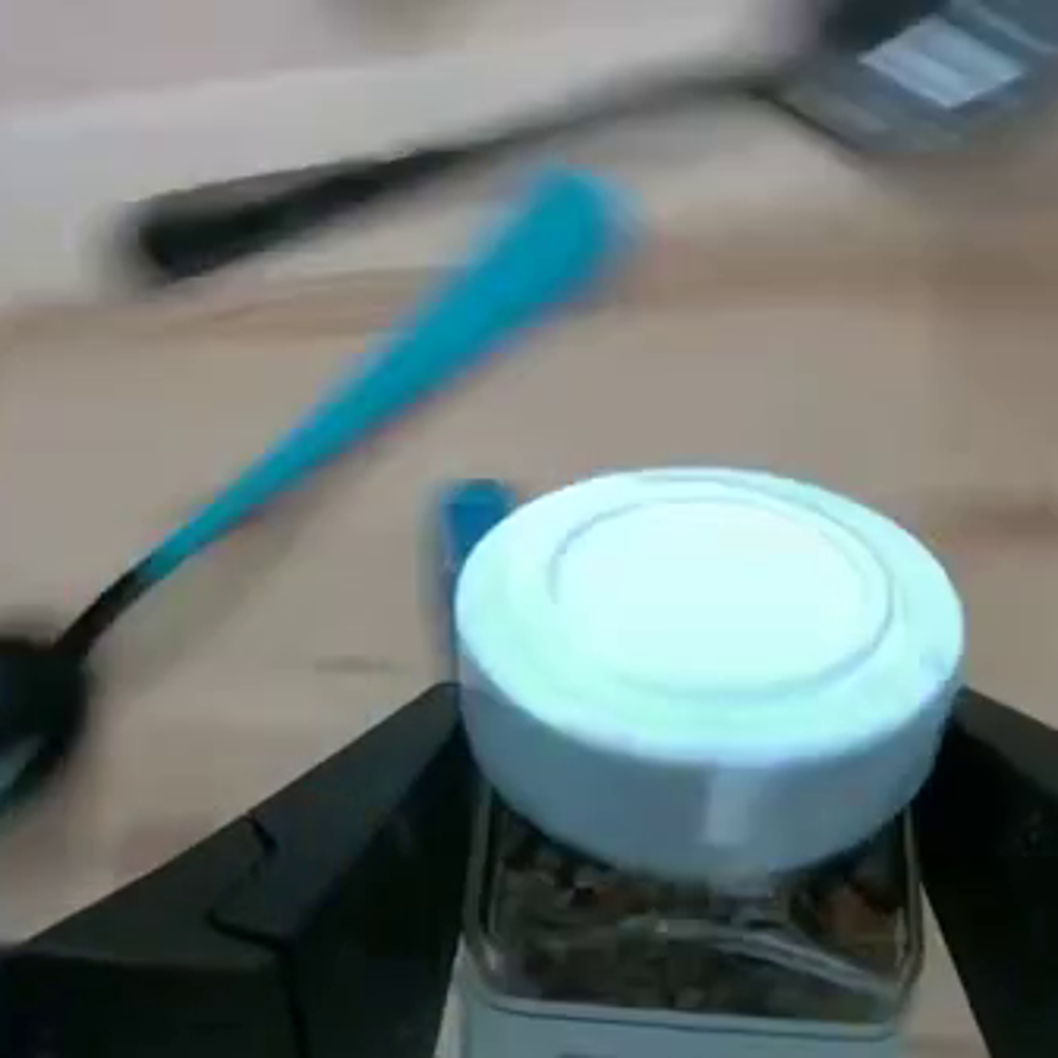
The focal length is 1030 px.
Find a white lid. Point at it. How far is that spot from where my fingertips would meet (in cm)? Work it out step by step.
Where the fingertips would meet: pixel (712, 736), depth: about 10.9 cm
White lid: pixel (713, 628), depth: about 8.7 cm
Forward = object depth - fingertip depth = 8.7 - 10.9 = -2.2 cm
Right of the fingertips: about -0.2 cm
Down from the fingertips: about -1.3 cm
Total distance = sqrt(forward^2 + right^2 + down^2) = sqrt((-2.2)^2 + (-0.2)^2 + (-1.3)^2) = 2.6 cm
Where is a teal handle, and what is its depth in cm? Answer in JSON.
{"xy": [543, 256], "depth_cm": 18.6}
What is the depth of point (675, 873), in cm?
8.1
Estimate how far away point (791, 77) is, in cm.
17.4
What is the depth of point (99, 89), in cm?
22.5
